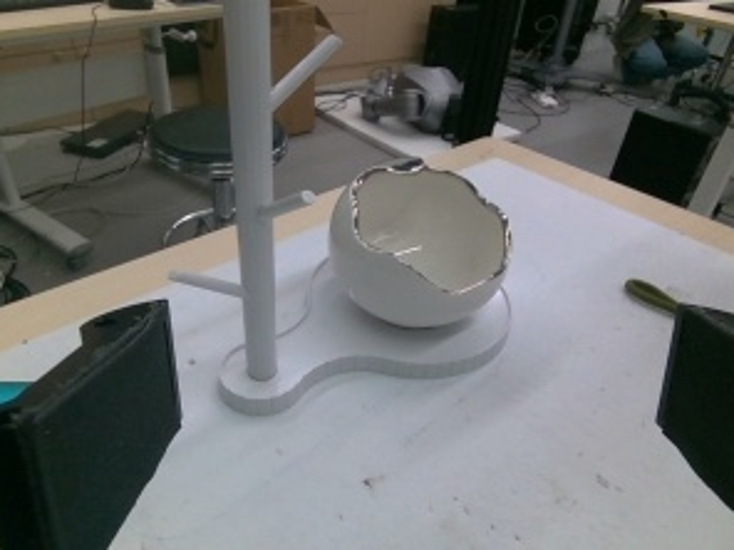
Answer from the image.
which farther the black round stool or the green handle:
black round stool
